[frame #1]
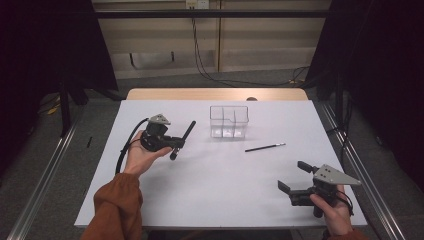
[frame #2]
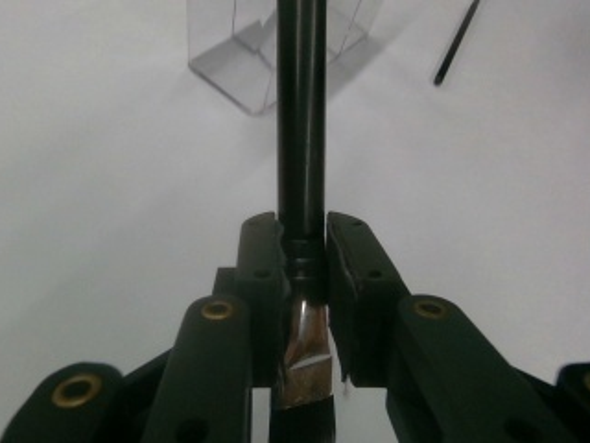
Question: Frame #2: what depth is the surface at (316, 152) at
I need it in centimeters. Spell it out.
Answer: eight centimetres

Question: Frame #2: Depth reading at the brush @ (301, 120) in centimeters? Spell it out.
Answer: eight centimetres

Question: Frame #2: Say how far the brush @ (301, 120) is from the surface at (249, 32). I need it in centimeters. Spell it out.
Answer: fourteen centimetres

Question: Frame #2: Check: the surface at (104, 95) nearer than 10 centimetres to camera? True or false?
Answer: false

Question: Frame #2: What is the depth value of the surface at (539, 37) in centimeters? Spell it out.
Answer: thirty-four centimetres

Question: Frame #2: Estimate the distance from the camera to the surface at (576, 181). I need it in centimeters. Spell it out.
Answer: twenty-six centimetres

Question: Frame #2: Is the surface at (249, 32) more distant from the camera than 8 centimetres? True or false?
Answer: true

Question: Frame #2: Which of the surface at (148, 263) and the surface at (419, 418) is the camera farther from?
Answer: the surface at (148, 263)

